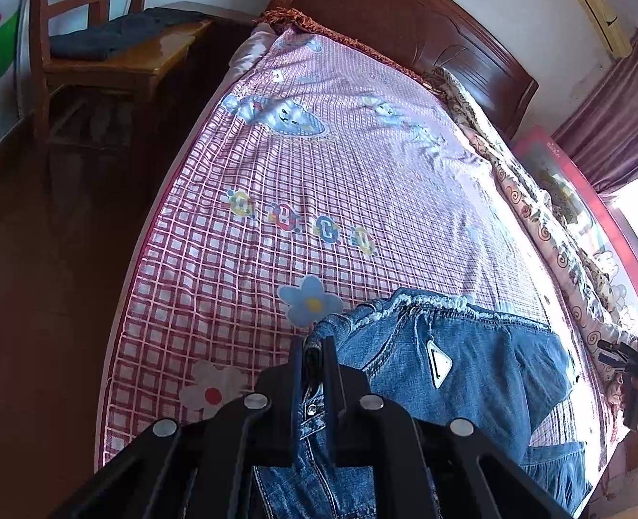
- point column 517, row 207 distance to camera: 33.5 inches
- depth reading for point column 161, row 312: 6.8 inches
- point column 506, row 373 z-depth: 11.3 inches
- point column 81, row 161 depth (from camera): 29.1 inches
